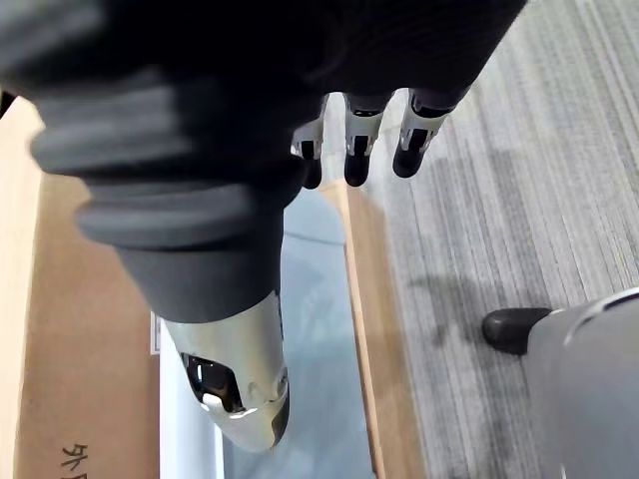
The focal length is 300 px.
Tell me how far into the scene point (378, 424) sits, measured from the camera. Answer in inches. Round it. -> 20 in
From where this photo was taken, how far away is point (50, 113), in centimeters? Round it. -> 4 cm
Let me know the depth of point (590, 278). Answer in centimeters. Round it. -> 48 cm
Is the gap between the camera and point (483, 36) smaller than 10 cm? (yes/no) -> yes
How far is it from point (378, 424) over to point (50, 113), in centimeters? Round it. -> 57 cm
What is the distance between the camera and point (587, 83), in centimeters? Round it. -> 52 cm
